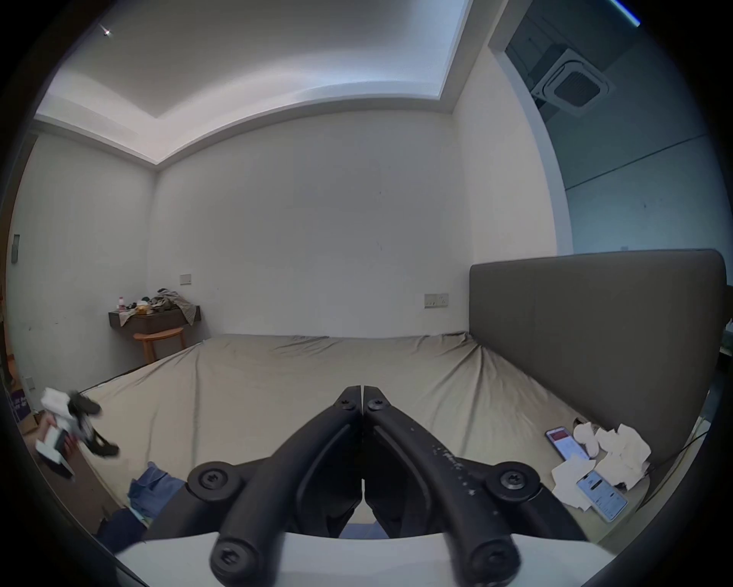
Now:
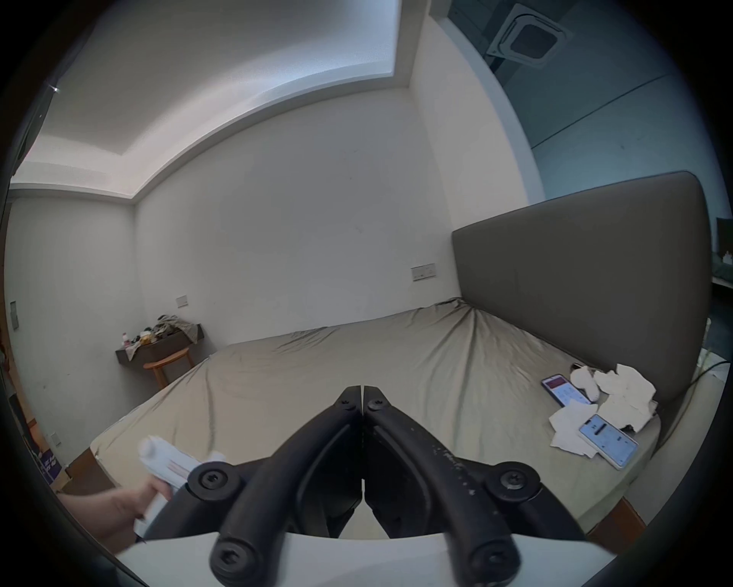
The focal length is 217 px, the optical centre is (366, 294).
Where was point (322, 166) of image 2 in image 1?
[355, 175]
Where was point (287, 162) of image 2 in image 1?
[321, 164]
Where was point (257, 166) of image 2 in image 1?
[290, 160]
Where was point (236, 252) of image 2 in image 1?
[251, 243]
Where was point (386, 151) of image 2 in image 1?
[421, 173]
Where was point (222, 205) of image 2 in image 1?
[246, 192]
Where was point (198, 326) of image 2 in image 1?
[197, 307]
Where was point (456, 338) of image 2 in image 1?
[462, 375]
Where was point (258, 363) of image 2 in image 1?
[252, 361]
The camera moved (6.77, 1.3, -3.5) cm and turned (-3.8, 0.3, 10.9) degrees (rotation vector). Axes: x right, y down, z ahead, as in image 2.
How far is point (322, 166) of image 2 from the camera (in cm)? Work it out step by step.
Match in image 1: (355, 175)
Lens distortion: too large to triangulate
Depth ≈ 143.4 cm
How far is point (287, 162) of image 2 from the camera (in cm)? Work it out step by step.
Match in image 1: (321, 164)
Lens distortion: too large to triangulate
Depth ≈ 142.8 cm
